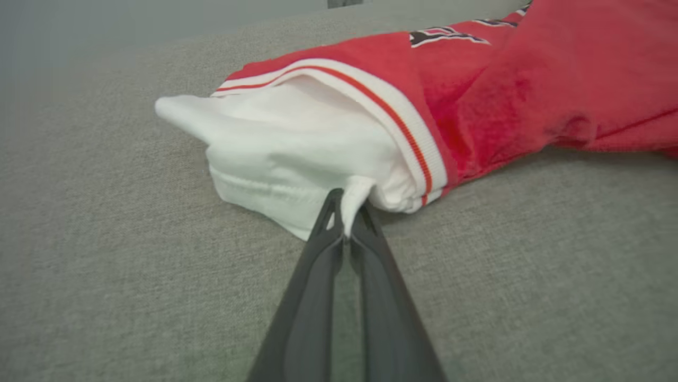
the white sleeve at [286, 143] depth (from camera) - 9.8 centimeters
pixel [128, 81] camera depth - 20.4 centimeters
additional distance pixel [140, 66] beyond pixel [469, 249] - 11.6 centimeters
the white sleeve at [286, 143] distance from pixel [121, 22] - 59.9 centimeters
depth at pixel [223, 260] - 10.9 centimeters
